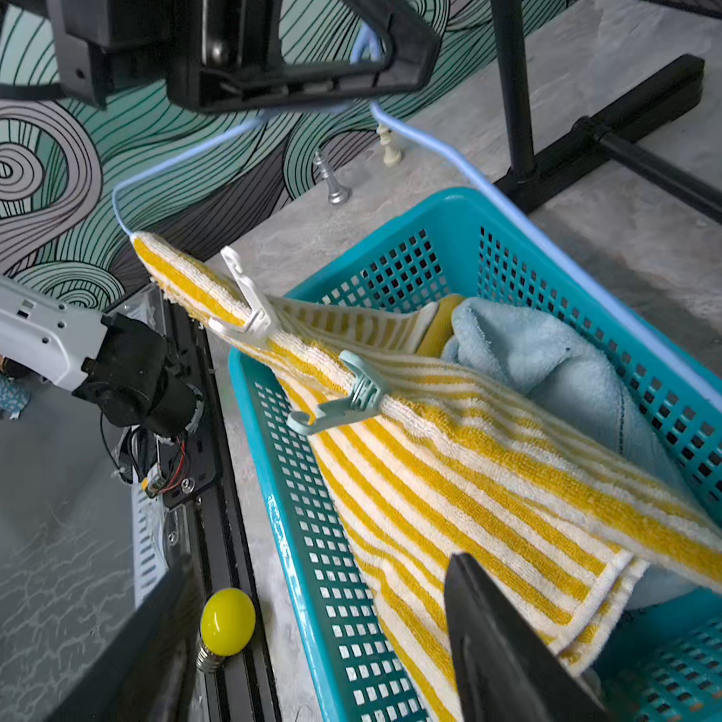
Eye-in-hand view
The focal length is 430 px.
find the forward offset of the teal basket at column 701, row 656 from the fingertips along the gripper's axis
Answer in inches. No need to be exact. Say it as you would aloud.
Three inches
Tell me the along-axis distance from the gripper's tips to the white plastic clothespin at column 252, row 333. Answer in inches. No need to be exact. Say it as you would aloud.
Six inches
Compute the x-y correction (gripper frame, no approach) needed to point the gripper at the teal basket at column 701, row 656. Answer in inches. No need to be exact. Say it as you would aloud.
Eight inches right; six inches down
